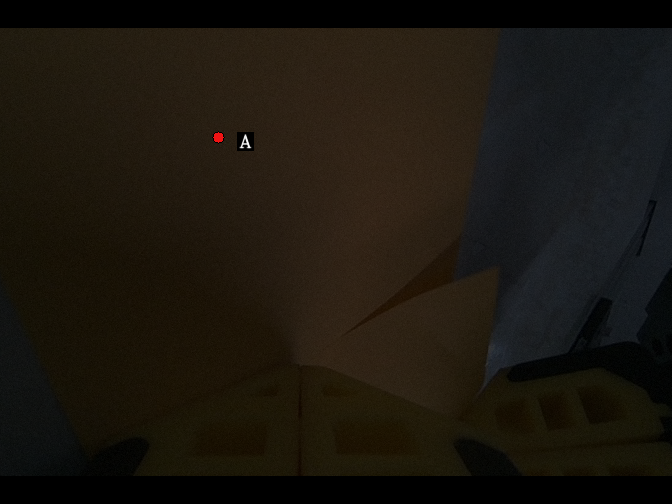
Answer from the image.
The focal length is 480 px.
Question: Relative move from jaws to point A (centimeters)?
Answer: 1.1 centimetres to the left, then 5.3 centimetres up, then 0.7 centimetres back

